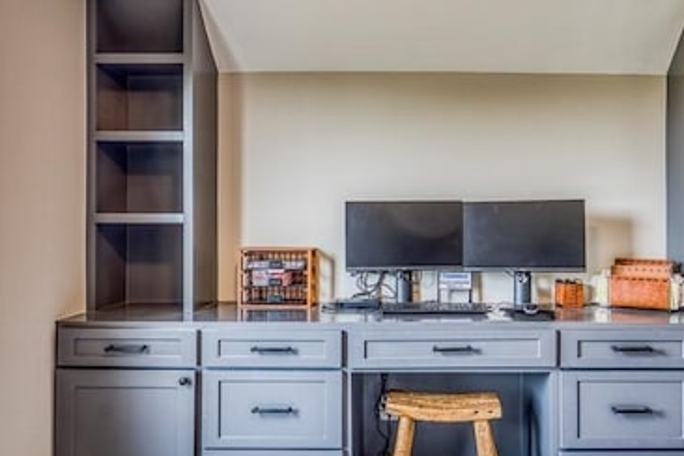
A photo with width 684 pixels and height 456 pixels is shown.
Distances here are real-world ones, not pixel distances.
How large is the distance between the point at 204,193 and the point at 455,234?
1.20m

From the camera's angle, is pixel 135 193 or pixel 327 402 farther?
pixel 135 193

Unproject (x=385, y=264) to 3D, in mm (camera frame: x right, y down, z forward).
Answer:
(219, 176, 2443)

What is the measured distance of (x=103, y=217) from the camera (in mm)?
2351

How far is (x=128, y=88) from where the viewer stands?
2.69 m

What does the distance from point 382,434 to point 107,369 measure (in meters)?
1.28

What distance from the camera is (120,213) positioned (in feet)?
7.90

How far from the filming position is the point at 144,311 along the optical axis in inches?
94.1

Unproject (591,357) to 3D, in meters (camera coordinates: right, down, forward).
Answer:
(1.00, 0.52, 1.95)

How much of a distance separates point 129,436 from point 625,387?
197 centimetres

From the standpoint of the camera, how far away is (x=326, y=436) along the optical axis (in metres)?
2.02

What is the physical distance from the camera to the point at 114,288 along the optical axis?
101 inches

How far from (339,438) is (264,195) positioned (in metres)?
1.27

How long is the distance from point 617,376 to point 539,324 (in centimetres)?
37

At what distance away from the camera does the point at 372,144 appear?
8.71 ft

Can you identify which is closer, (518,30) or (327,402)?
(327,402)

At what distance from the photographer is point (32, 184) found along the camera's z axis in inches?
80.4

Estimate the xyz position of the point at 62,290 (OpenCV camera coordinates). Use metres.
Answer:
(-1.13, 0.26, 2.20)

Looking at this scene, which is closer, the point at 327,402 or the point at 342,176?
the point at 327,402

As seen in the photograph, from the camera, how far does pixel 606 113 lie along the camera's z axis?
8.36ft

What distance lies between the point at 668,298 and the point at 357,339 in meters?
1.42
